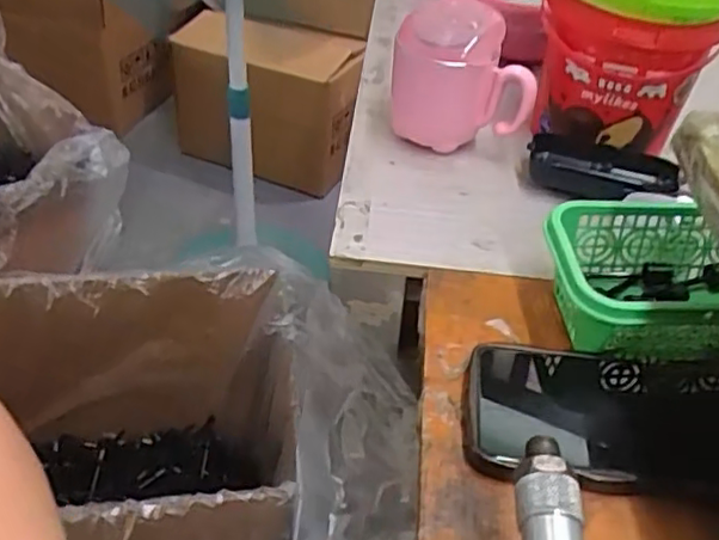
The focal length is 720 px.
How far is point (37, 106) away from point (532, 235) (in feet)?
3.100

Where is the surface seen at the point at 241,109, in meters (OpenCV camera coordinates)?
(-0.203, -0.277, 1.239)

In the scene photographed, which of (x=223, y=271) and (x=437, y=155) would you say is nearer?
(x=437, y=155)

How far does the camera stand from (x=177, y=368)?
35.77 inches

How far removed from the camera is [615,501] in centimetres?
34.5

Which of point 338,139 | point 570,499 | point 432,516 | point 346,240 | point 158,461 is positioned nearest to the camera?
point 570,499

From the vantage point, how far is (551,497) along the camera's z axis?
0.264 metres

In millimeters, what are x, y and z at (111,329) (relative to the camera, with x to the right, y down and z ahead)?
(-303, 72, 896)

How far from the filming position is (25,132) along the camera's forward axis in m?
1.213

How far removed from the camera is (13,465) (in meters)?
0.300

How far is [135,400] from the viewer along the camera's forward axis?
0.956m

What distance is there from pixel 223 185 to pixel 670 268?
1.502 meters

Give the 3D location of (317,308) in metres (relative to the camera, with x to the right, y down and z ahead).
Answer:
(-0.046, 0.042, 0.791)

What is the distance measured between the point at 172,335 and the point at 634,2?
2.078 ft

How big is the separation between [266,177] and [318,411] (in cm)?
117.2

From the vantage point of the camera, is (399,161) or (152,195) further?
(152,195)

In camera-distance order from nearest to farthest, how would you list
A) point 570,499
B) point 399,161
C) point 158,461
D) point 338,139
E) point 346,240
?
point 570,499, point 346,240, point 399,161, point 158,461, point 338,139

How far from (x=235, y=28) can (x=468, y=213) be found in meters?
0.788

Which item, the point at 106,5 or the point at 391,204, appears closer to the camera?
the point at 391,204

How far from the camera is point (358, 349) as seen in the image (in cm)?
83.9

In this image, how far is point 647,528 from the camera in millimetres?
341

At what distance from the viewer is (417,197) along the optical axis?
52.7 centimetres

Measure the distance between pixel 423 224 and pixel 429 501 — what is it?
21.9 cm
